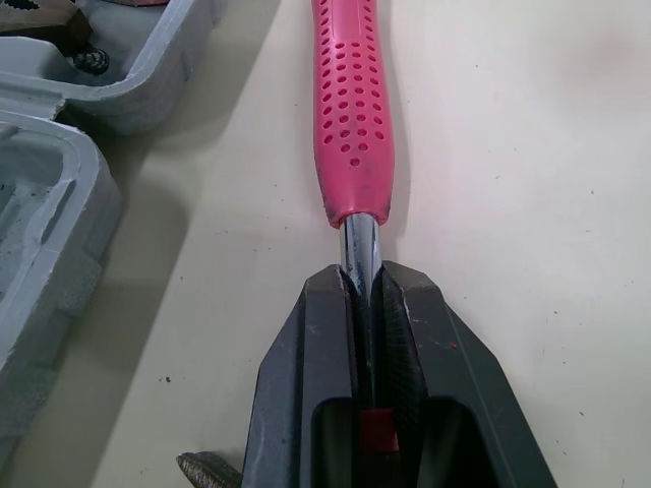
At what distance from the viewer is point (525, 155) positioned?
0.114 meters

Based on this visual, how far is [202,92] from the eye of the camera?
0.385 ft

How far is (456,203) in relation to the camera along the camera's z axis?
0.350 feet

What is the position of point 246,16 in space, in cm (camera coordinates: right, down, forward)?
(-2.7, -7.6, 13.1)

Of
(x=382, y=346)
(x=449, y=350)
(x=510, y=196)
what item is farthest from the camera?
(x=510, y=196)

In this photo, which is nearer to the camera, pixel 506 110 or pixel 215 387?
pixel 215 387

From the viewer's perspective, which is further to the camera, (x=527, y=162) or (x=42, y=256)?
(x=527, y=162)

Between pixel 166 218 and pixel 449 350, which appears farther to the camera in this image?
pixel 166 218

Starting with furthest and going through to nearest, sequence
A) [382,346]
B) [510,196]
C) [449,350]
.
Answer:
[510,196] > [382,346] > [449,350]

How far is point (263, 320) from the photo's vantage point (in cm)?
9.4

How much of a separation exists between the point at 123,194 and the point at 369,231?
0.214 feet

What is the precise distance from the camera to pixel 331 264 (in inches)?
3.82

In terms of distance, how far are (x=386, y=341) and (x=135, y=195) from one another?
74 mm

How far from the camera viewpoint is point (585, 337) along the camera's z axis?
9.4 cm

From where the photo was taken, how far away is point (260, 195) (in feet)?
0.349

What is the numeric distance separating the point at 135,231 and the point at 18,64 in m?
0.052

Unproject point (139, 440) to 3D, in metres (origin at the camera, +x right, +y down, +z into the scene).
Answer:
(-0.039, 0.041, 0.082)

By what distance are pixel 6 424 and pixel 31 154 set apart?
59mm

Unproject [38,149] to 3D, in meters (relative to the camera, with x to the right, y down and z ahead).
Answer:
(-0.067, -0.022, 0.090)

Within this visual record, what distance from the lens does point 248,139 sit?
0.369ft

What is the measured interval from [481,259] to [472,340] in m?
0.039

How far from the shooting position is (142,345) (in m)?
0.089

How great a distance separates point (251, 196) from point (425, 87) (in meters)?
0.064
